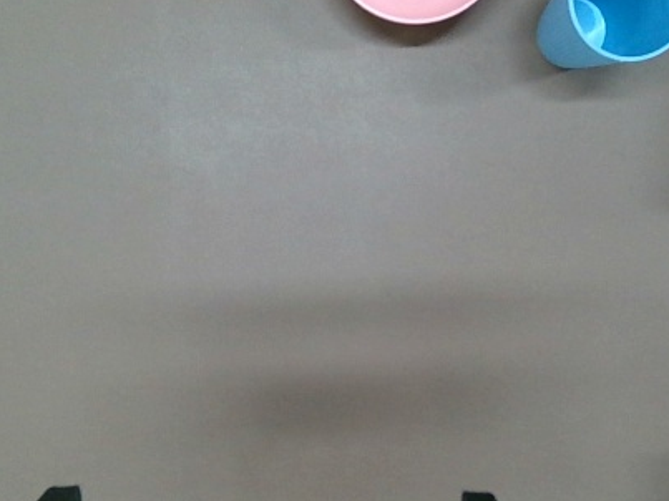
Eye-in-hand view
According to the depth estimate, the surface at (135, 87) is 52.1 cm from the camera.
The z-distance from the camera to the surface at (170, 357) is 54.4 cm.
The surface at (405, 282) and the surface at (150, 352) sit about 22.5 cm from each other.
